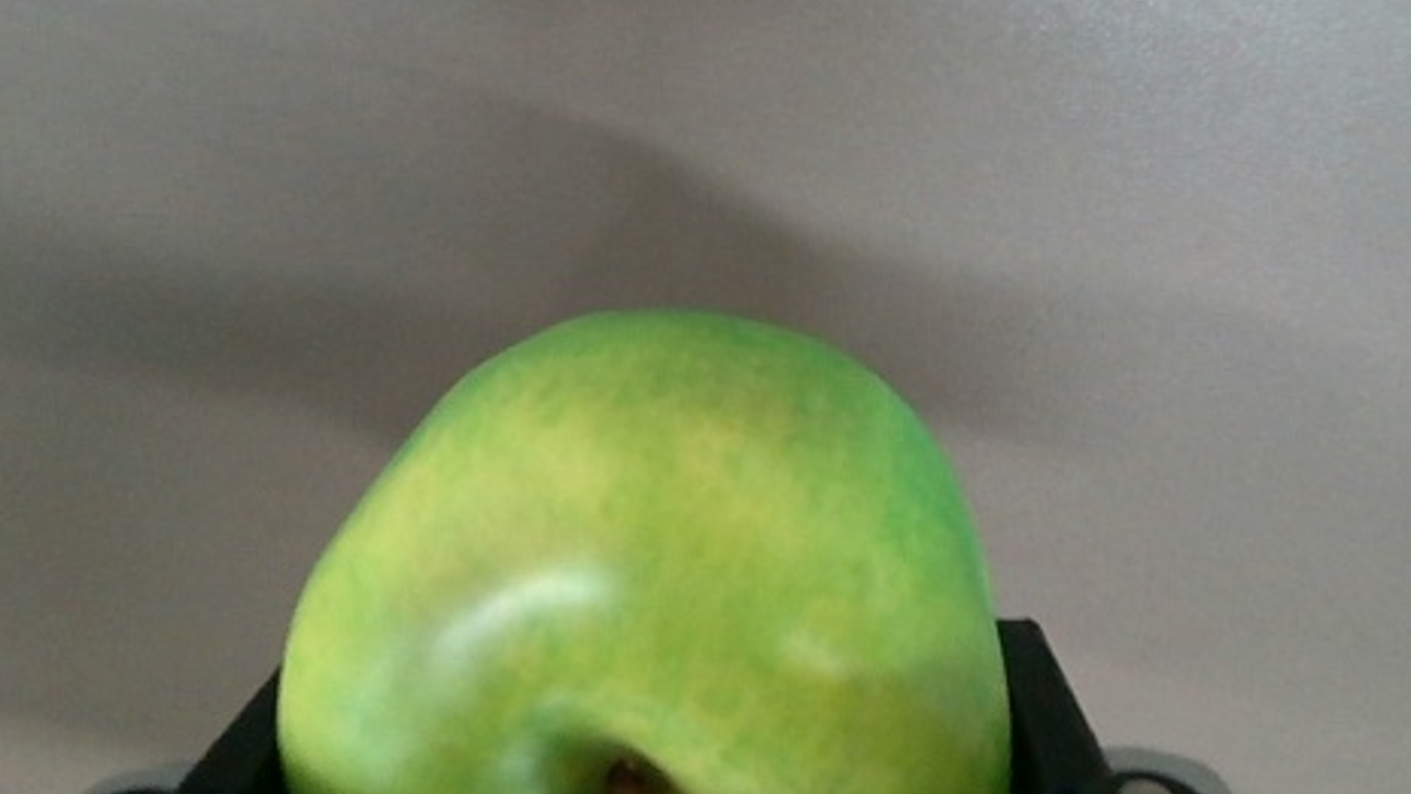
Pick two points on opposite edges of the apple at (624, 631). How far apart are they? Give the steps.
Actual size ≈ 7.1 cm
Endpoints: (290, 631), (992, 631)
Size in pixels = 992 - 290 = 702 px
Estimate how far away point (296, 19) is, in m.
0.22
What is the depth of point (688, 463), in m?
0.11
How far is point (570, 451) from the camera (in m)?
0.11
